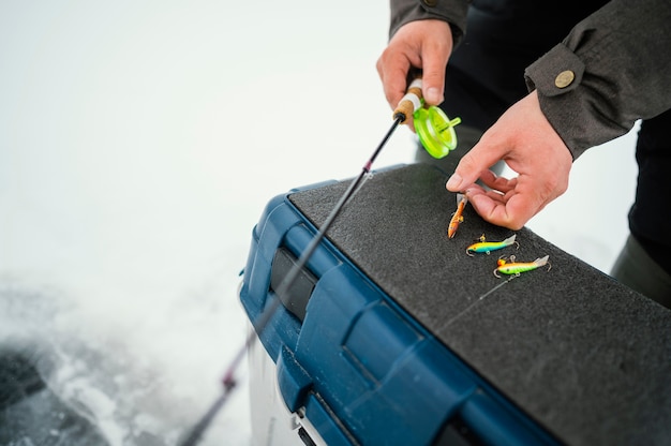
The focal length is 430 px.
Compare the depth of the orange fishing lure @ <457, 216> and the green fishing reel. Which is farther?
The green fishing reel.

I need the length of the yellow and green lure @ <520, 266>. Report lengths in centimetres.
4.6 cm.

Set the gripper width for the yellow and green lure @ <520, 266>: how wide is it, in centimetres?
1.7 cm.

